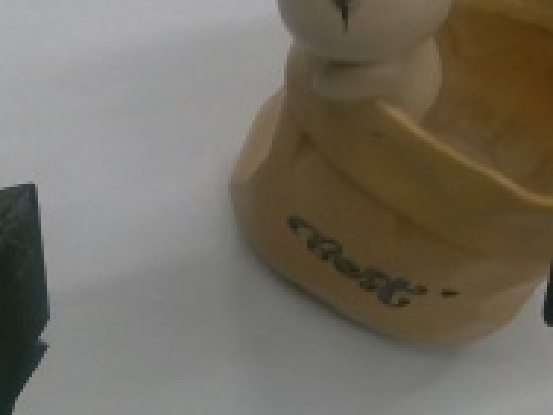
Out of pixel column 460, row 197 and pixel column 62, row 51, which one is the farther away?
pixel column 62, row 51

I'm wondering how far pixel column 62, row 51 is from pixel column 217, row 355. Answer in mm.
around 114 millimeters

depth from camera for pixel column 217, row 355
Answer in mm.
around 164 millimeters

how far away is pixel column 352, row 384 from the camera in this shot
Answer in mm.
around 165 millimeters

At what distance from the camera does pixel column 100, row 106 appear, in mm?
around 198 millimeters

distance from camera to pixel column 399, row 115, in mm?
around 115 millimeters

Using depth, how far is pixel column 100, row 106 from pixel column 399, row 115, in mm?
around 114 millimeters

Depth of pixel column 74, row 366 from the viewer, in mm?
around 156 millimeters

